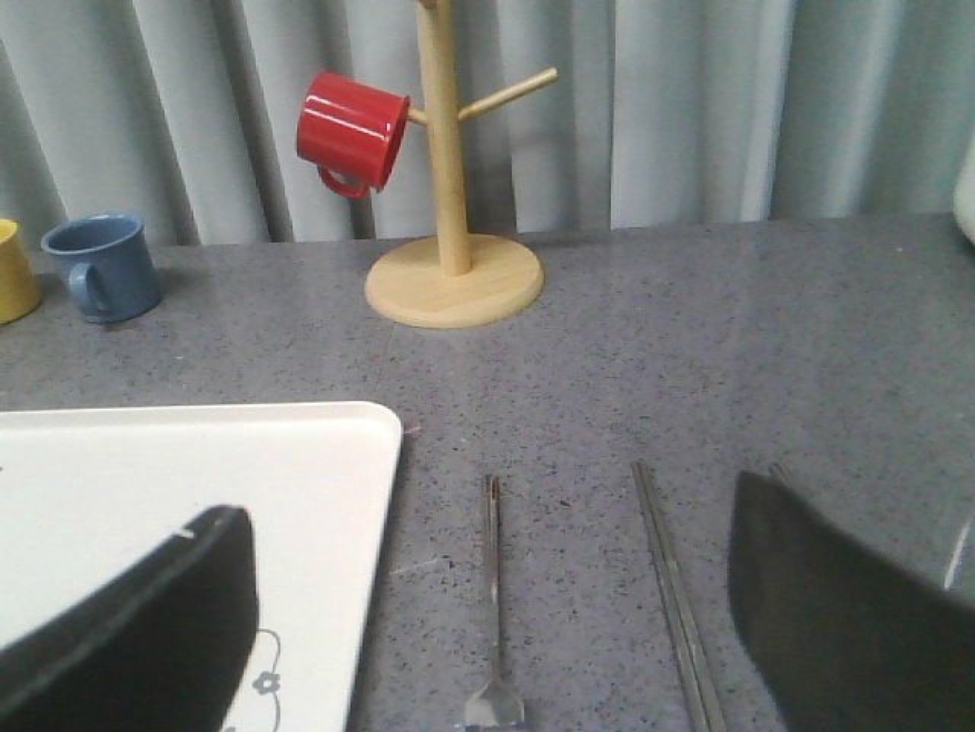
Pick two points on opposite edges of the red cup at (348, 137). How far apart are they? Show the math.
Physical size ≈ 7.1 cm
Edge pixels: (299, 122), (397, 153)
Size in the image = √((397 - 299)² + (153 - 122)²) = 103 px
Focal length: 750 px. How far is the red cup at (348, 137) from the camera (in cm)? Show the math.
Distance from the camera = focal length × physical size / size in the image = 750 × 7.1 / 103 = 51.7 cm
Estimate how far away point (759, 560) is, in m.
0.108
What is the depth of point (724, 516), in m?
0.397
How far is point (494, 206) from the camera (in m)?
0.723
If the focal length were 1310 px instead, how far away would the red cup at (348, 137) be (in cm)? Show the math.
Distance from the camera = focal length × physical size / size in the image = 1310 × 7.1 / 103 = 90.3 cm
